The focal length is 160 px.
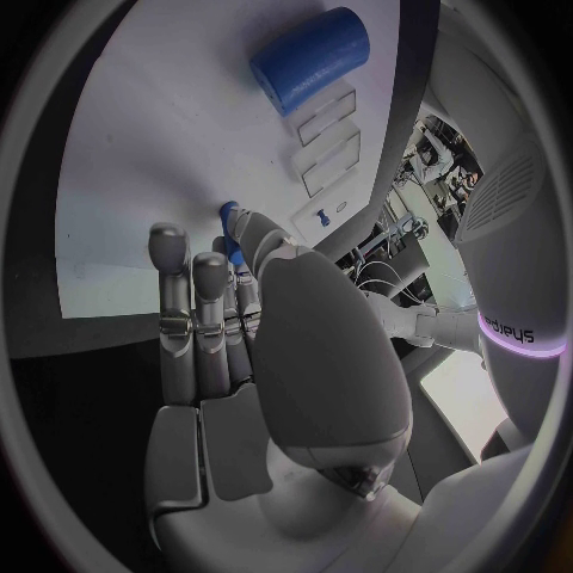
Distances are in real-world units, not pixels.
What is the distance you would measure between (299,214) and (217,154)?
140 mm

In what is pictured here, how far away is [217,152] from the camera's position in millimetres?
89

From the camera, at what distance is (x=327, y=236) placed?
366 millimetres

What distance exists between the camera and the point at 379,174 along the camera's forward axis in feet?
0.799

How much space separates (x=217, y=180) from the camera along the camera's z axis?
10.3cm

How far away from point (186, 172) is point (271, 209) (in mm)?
106

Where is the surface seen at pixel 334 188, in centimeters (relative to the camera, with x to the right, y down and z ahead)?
(7.1, -10.7, 19.6)

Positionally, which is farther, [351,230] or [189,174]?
[351,230]

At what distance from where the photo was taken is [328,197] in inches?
8.06

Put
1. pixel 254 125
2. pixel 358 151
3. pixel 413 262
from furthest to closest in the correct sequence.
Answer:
pixel 413 262 > pixel 358 151 > pixel 254 125

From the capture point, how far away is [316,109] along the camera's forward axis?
89 millimetres

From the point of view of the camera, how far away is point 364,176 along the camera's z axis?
0.215 metres

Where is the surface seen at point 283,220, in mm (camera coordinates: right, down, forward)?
(1, -71, 208)

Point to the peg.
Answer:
(228, 217)

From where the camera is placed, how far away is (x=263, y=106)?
0.080 metres

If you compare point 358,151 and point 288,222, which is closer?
point 358,151

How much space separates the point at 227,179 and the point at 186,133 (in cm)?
4.5

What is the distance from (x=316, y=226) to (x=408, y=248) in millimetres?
1537
